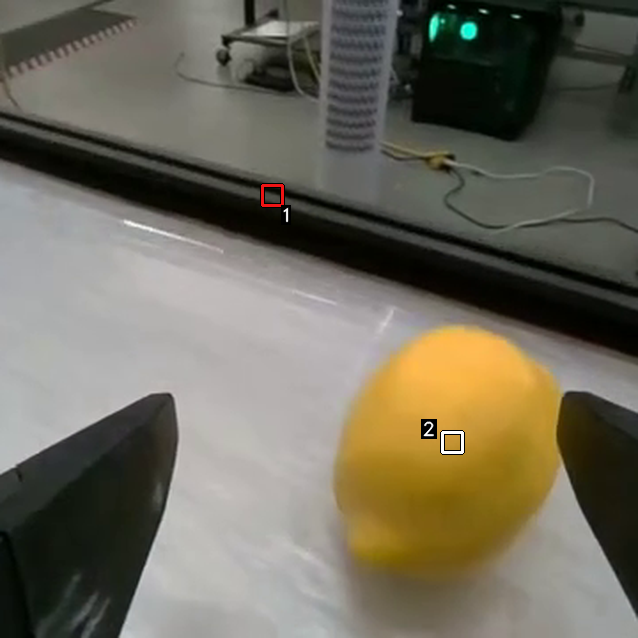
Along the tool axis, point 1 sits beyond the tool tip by 0.16m.
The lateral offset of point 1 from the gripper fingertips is 0.03m to the left.
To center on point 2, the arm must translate right.
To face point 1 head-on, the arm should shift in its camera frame up.
